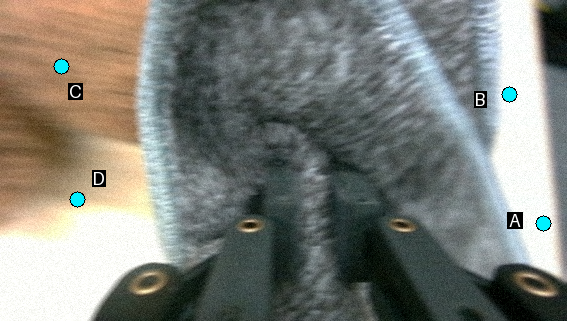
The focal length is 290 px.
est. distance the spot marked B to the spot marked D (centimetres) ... 27.7
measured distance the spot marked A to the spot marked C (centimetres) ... 30.2
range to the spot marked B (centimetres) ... 20.1
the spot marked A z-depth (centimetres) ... 16.7
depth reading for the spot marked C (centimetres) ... 17.7
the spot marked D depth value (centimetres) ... 14.9
